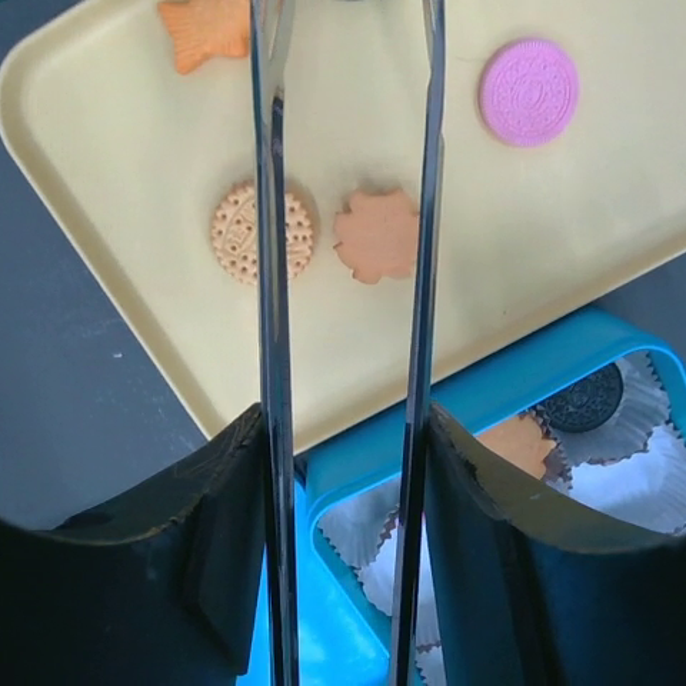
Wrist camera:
**Seen from the wrist camera, if a straight sideways move brings the gripper against the orange cookie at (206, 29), which side of the orange cookie, left or right, stays untouched?**
Left

**If the image were rotated by four quarter turns, would the orange cookie sit on the right or left?**
Left

